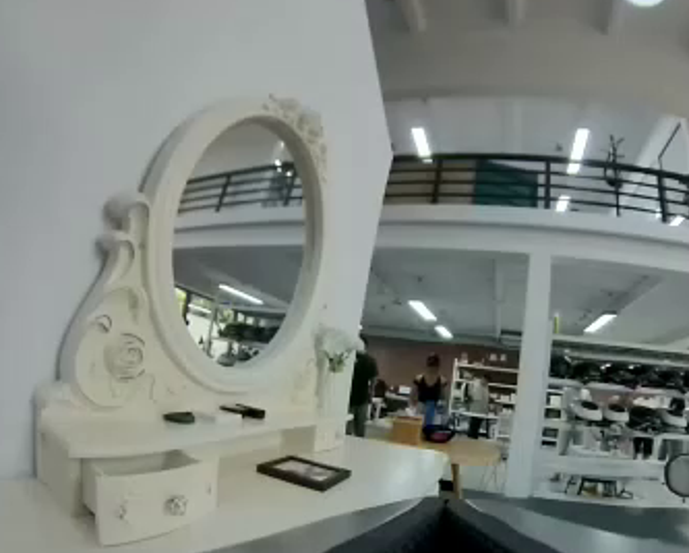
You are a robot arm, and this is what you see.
How far from the camera would you say the spot at pixel [545, 319] is, in cm?
~253 centimeters

Depth of the spot at pixel [298, 446] from the viewer, in cm?
~73 centimeters

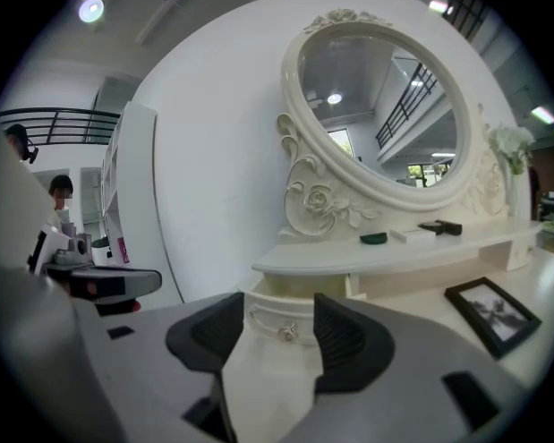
How far from the camera would you say the drawer knob at [287, 331] is, in cm?
~14 centimeters

Depth of the spot at pixel [191, 253] from the viewer, in cm?
~58 centimeters

